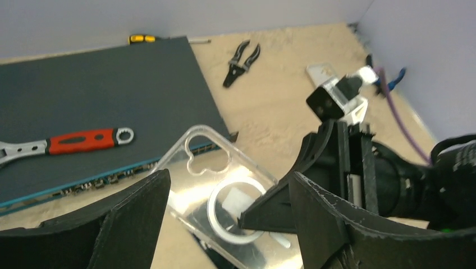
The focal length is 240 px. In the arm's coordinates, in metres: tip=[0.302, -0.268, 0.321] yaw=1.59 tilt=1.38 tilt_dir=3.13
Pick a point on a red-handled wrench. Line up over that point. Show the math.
Red-handled wrench: at (91, 140)
Where the gripper would land: (223, 200)
Error right in the picture ≈ -0.214 m
Error up in the picture ≈ 0.147 m
Picture right, in the arm's axes = (cos(yaw), sin(yaw)) = (cos(1.59), sin(1.59)) = (-0.019, 1.000)
Picture up, in the arm's axes = (-sin(yaw), cos(yaw)) = (-1.000, -0.019)
Move = error right × picture right + error up × picture up = -0.214 × (-0.019, 1.000) + 0.147 × (-1.000, -0.019) = (-0.143, -0.217) m
Target = tip + move = (0.302, -0.268) + (-0.143, -0.217) = (0.159, -0.485) m
Length of the move = √((-0.143)² + (-0.217)²) = 0.260 m
Lined up to begin with (within 0.02 m)? 0.260 ≥ 0.02, so no
